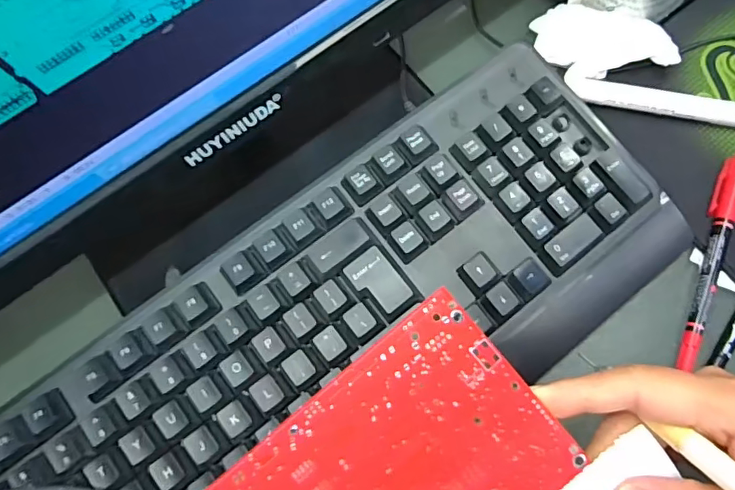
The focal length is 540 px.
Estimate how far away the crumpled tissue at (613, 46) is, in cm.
34.7
